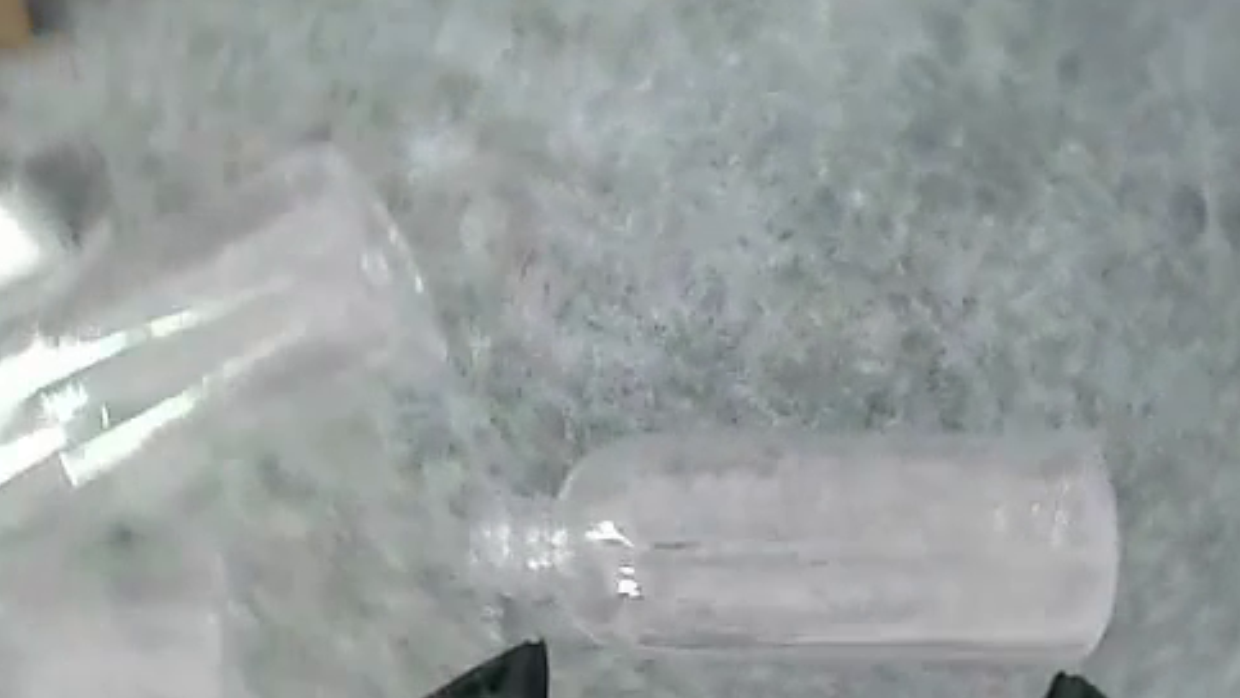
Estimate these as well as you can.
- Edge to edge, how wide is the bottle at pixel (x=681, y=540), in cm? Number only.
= 4.7
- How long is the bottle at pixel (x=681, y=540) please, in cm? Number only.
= 13.2
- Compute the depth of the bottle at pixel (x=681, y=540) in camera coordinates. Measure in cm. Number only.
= 23.6
